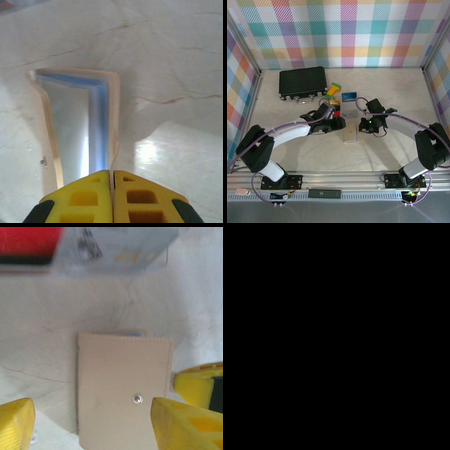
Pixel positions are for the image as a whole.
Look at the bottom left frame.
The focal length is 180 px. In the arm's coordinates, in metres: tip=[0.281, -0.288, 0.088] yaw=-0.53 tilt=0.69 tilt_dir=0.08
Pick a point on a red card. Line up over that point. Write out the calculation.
Red card: at (0, 238)
Where the gripper would land: (43, 376)
Error right in the picture ≈ -0.034 m
Error up in the picture ≈ 0.090 m
Picture right, in the arm's axes = (cos(yaw), sin(yaw)) = (cos(-0.53), sin(-0.53)) = (0.863, -0.506)
Picture up, in the arm's axes = (-sin(yaw), cos(yaw)) = (0.506, 0.863)
Move = error right × picture right + error up × picture up = -0.034 × (0.863, -0.506) + 0.090 × (0.506, 0.863) = (0.016, 0.095) m
Target = tip + move = (0.281, -0.288) + (0.016, 0.095) = (0.297, -0.193) m
Length of the move = √(0.016² + 0.095²) = 0.096 m
Lined up before moving (within 0.02 m)? 0.096 ≥ 0.02, so no
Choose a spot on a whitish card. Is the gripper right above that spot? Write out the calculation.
Whitish card: at (116, 245)
Where the gripper would land: (43, 376)
Error right in the picture ≈ 0.046 m
Error up in the picture ≈ 0.102 m
Picture right, in the arm's axes = (cos(yaw), sin(yaw)) = (cos(-0.53), sin(-0.53)) = (0.863, -0.506)
Picture up, in the arm's axes = (-sin(yaw), cos(yaw)) = (0.506, 0.863)
Move = error right × picture right + error up × picture up = 0.046 × (0.863, -0.506) + 0.102 × (0.506, 0.863) = (0.091, 0.065) m
Target = tip + move = (0.281, -0.288) + (0.091, 0.065) = (0.372, -0.223) m
Length of the move = √(0.091² + 0.065²) = 0.112 m
Lined up (within 0.02 m)? 0.112 ≥ 0.02, so no
